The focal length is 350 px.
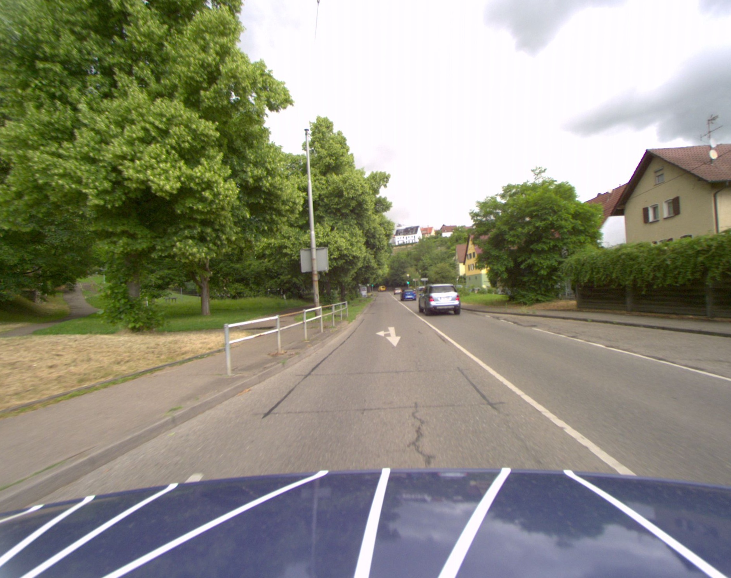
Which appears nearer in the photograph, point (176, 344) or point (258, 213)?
point (176, 344)

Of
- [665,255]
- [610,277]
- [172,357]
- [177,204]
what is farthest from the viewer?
[610,277]

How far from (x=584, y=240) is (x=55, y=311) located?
162ft

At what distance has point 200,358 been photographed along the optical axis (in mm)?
8756

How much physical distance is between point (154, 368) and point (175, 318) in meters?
23.6

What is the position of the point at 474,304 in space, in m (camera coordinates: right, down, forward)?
(8.50, 1.19, 26.91)

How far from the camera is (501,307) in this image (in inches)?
836

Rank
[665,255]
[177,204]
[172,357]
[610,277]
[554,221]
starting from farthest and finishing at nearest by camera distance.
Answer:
[554,221]
[610,277]
[665,255]
[177,204]
[172,357]

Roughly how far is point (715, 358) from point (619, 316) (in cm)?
678

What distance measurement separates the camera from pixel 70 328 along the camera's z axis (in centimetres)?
2195

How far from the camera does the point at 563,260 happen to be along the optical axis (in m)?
17.1

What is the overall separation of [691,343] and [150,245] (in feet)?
45.5

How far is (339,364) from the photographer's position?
322 inches

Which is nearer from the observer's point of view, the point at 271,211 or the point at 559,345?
the point at 559,345

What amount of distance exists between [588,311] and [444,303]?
21.3 ft

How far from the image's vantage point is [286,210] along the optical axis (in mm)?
11191

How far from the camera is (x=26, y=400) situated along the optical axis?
557cm

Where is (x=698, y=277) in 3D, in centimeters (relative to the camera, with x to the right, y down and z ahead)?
(1003, -34, 1005)

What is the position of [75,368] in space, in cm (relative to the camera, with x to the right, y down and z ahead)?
(-579, 160, 750)

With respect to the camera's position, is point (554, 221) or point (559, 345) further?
point (554, 221)

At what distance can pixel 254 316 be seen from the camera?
85.9 ft

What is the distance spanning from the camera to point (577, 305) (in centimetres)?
1665

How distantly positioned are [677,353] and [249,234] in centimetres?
1144
